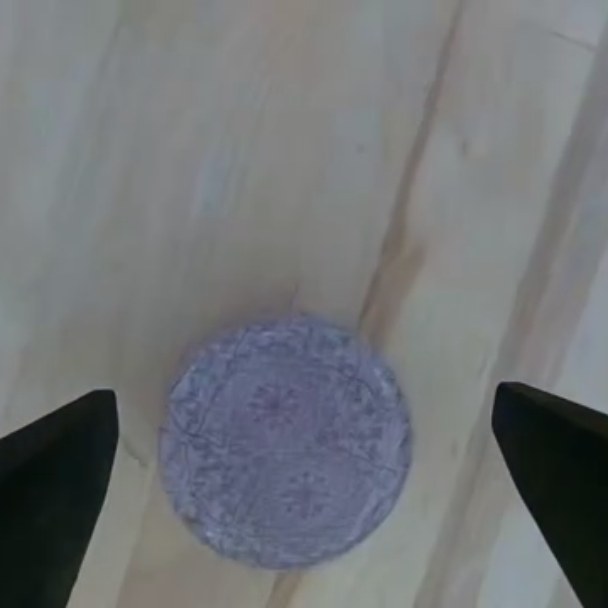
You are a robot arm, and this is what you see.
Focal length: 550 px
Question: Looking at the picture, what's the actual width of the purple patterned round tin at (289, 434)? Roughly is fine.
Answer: approx. 6 cm

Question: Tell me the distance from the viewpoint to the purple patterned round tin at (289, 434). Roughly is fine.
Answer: approx. 13 cm

